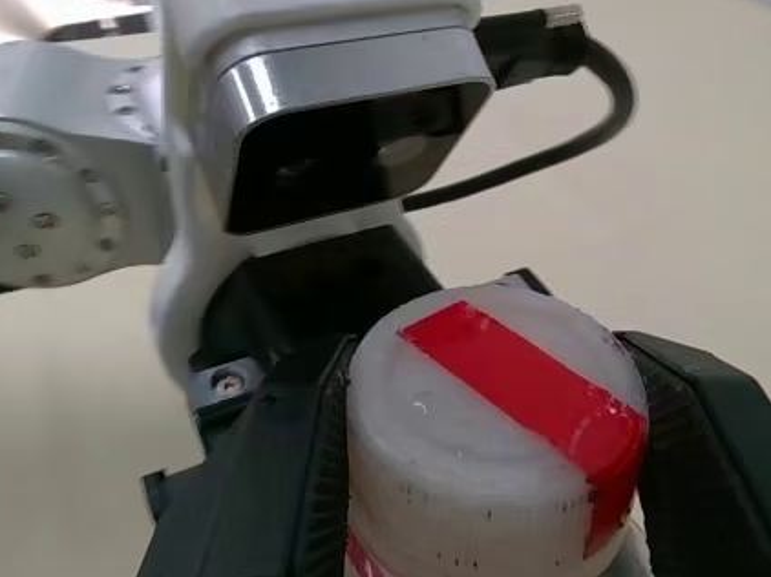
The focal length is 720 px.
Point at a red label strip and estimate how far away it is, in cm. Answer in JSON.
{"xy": [594, 430], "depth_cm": 8.2}
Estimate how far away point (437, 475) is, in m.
0.079
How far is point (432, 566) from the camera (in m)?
0.085
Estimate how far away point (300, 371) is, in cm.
8.6
